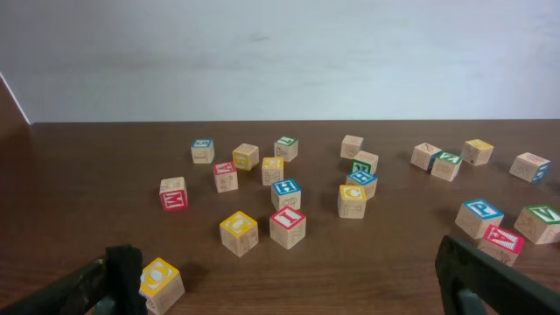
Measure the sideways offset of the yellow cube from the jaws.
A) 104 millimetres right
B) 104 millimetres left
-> B) 104 millimetres left
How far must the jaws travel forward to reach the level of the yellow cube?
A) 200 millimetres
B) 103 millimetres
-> B) 103 millimetres
